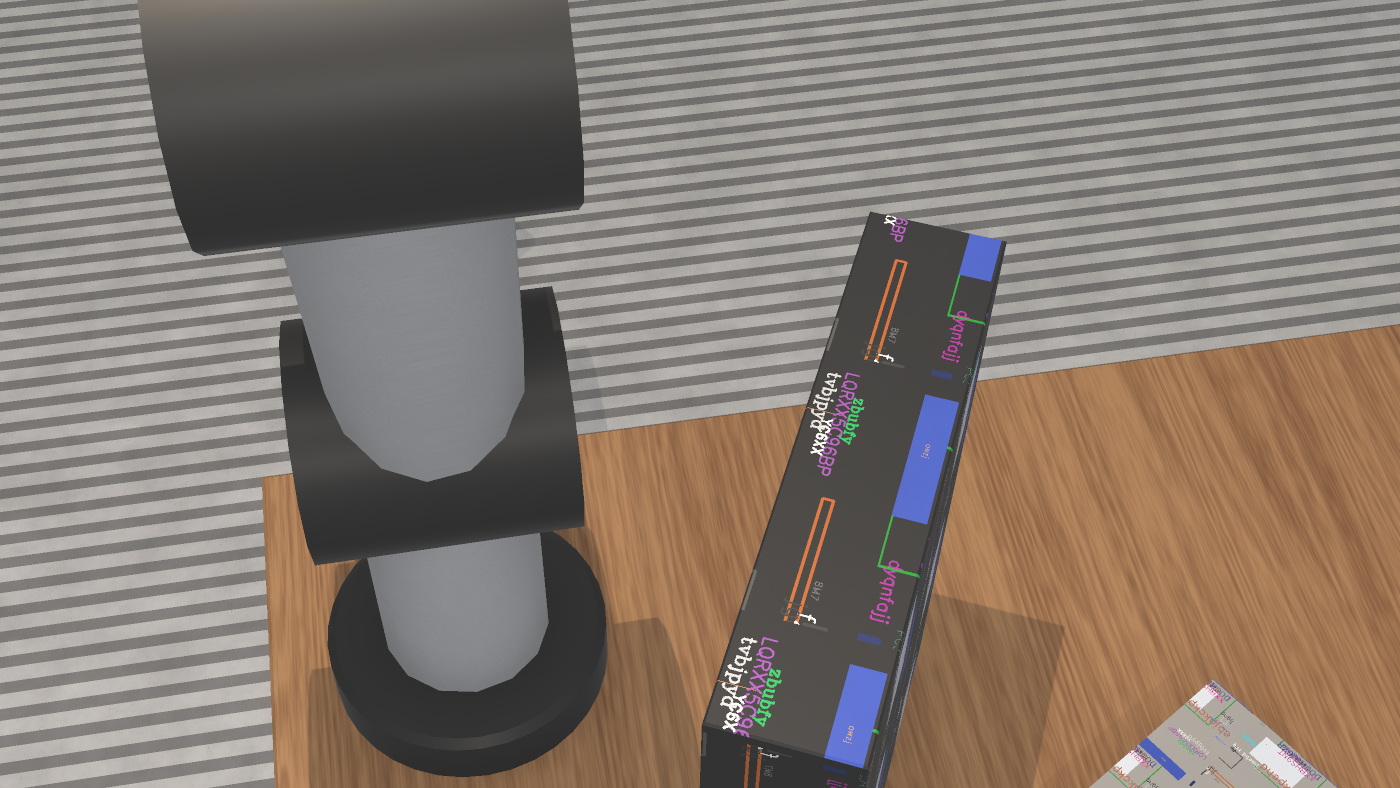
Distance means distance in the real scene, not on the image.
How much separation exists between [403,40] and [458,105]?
2.2cm

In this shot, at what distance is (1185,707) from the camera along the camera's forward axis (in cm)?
87.3

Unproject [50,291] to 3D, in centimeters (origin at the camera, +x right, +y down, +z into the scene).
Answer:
(-70.7, -11.2, 201.1)

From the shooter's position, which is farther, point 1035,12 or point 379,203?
point 1035,12

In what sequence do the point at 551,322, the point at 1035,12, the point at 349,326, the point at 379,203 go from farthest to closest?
the point at 1035,12
the point at 551,322
the point at 349,326
the point at 379,203

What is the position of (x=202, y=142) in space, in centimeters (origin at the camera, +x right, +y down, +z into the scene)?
(-13.0, -6.5, 48.1)

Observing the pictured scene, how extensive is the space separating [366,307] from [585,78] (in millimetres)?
1684

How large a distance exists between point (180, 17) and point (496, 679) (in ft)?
1.47

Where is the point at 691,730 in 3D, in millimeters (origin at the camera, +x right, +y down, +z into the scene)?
(-4, 162, 887)

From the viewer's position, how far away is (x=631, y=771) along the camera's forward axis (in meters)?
0.87

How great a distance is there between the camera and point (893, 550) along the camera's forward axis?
59.8 centimetres

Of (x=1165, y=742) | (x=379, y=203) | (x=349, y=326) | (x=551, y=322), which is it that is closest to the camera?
(x=379, y=203)

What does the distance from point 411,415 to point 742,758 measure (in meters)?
0.18

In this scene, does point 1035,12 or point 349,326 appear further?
point 1035,12

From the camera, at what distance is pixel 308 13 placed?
1.568 feet

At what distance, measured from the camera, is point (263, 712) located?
1.70 m

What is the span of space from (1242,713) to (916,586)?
349 millimetres

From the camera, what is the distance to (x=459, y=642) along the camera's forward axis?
2.702 ft

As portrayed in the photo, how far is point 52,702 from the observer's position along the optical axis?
1704mm

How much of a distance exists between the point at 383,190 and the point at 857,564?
7.83 inches

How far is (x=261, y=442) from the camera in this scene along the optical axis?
1.89 m

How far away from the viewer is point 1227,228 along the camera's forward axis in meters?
2.10

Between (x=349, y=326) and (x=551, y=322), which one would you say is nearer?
(x=349, y=326)
